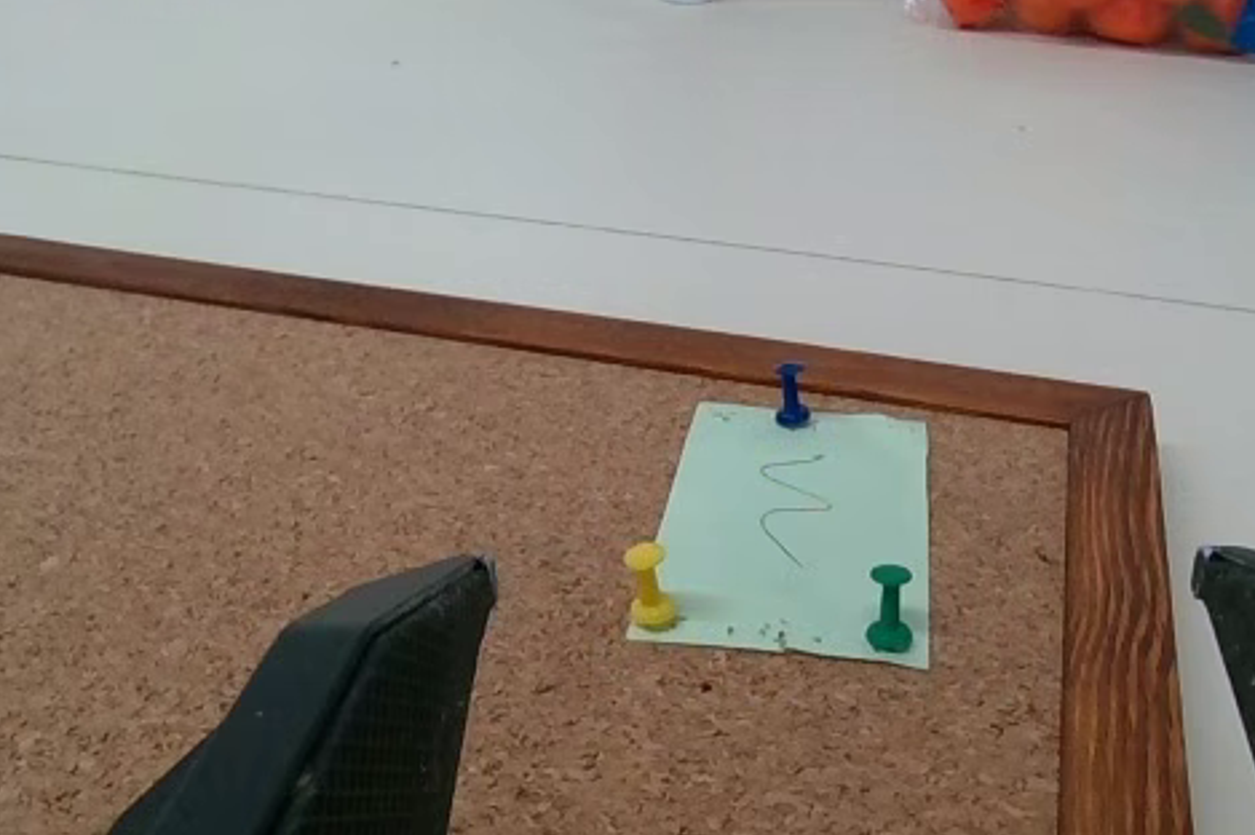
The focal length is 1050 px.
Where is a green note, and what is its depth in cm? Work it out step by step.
Pixel: (796, 525)
Edge pixels: (662, 517), (926, 543)
Size in pixels = √((926 - 662)² + (543 - 517)²) = 265 px
Physical size ≈ 5.0 cm
Distance from the camera = focal length · physical size / size in pixels = 1050 · 5.0 / 265 = 19.8 cm
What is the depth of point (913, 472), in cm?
21.5
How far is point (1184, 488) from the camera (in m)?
0.230
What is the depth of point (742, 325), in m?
0.292
